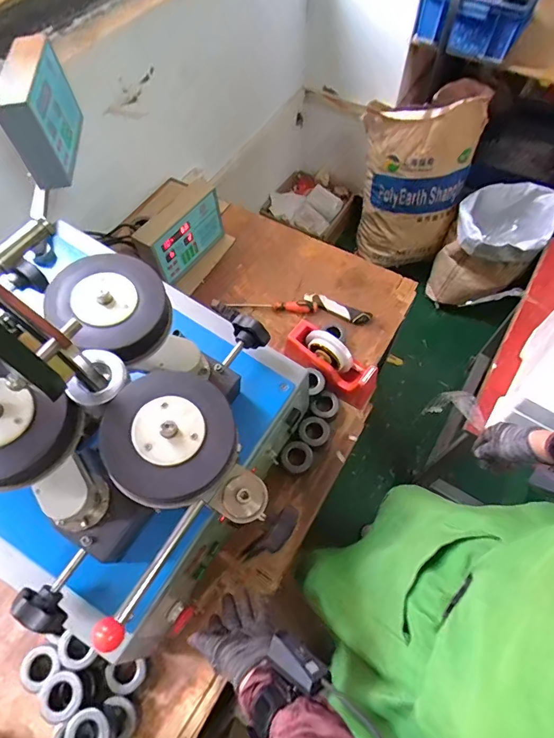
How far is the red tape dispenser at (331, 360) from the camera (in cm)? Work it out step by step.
Opposite edges: (289, 332), (373, 394)
Physical size across the view ≈ 21.5 cm
Size in the image = √((373 − 289)² + (394 − 332)²) = 104 px
Focal length ≈ 420 px
Depth = focal length × physical size ÷ size in the image = 420 × 21.5 ÷ 104 = 86.8 cm
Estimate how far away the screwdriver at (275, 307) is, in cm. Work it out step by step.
Opposite edges: (225, 304), (318, 308)
Physical size across the view ≈ 22.1 cm
Size in the image = √((318 − 225)² + (308 − 304)²) = 93 px
Depth = focal length × physical size ÷ size in the image = 420 × 22.1 ÷ 93 = 99.8 cm
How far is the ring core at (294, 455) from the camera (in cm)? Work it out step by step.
Opposite edges: (296, 440), (296, 475)
Physical size across the view ≈ 6.8 cm
Size in the image = 475 − 440 = 35 px
Depth = focal length × physical size ÷ size in the image = 420 × 6.8 ÷ 35 = 81.6 cm
